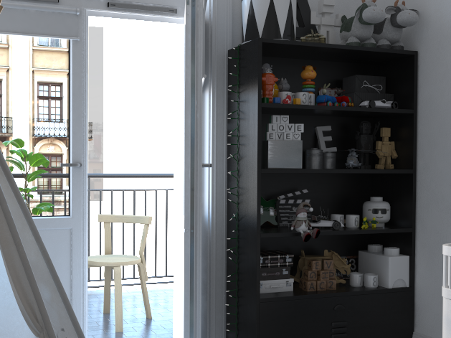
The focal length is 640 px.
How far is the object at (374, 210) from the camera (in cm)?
337.3
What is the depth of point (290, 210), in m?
3.30
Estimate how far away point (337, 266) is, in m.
3.29
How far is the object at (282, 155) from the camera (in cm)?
311.3
